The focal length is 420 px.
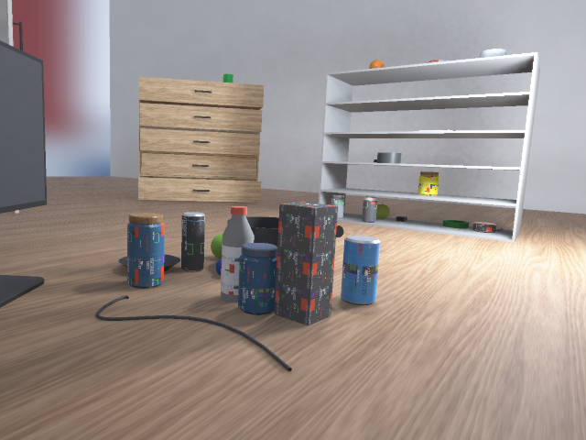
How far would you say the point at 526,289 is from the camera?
996 millimetres

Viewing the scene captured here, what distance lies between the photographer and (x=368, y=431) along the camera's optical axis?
0.422 meters

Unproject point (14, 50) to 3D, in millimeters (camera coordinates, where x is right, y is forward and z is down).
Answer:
(-556, 797, -337)

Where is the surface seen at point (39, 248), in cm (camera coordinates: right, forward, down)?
(-69.3, 109.9, 7.9)

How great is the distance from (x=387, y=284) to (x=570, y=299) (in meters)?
0.368

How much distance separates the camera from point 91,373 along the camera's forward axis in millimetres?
482

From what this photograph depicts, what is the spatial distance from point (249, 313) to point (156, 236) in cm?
25.1

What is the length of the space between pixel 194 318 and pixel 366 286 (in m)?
0.321

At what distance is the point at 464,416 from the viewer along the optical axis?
463 millimetres

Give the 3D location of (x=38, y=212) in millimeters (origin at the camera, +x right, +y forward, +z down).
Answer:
(-1140, 1801, -35)

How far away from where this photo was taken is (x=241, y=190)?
8.578 ft

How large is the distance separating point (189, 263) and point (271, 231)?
207mm

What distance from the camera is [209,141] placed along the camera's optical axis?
2.590 metres

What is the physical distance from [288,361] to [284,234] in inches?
8.50

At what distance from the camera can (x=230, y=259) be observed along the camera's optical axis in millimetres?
759

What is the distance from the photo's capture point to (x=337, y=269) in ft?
3.532

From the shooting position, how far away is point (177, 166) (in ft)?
8.759
